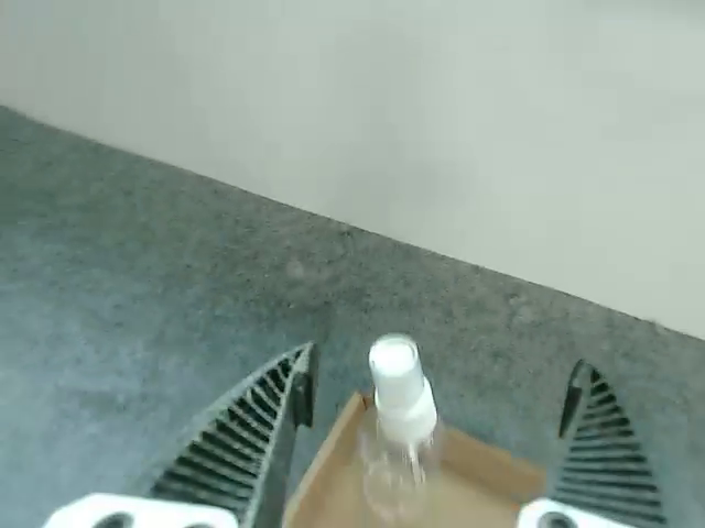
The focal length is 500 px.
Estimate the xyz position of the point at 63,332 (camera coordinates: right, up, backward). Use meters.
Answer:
(-0.211, -0.048, -0.349)

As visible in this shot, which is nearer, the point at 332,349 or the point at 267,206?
the point at 332,349

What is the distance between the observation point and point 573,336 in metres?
0.342

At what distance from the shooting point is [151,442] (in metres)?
0.302

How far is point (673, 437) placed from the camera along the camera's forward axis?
0.299 metres

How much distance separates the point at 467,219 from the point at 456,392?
0.120 metres

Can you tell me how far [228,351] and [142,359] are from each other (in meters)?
0.057

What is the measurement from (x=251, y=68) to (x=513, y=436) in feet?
0.961

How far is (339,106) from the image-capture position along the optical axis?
1.080 ft

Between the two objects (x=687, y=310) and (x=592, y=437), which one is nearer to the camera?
(x=592, y=437)

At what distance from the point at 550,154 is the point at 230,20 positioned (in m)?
0.216

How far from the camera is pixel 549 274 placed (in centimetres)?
35.7

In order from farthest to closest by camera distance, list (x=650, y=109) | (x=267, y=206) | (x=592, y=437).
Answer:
(x=267, y=206), (x=650, y=109), (x=592, y=437)

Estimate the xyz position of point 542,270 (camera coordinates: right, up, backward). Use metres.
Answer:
(0.127, -0.004, -0.358)

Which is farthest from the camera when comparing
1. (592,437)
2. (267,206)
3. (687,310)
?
(267,206)

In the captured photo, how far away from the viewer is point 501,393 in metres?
0.318

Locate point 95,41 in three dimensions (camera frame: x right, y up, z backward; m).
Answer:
(-0.210, 0.174, -0.387)

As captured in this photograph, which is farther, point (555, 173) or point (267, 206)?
point (267, 206)

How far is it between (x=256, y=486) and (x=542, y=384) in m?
0.274

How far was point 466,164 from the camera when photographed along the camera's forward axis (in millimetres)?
319

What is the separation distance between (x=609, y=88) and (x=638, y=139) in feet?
0.108

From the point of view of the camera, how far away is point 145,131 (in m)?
0.441

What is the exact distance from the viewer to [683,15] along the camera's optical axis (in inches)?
8.40
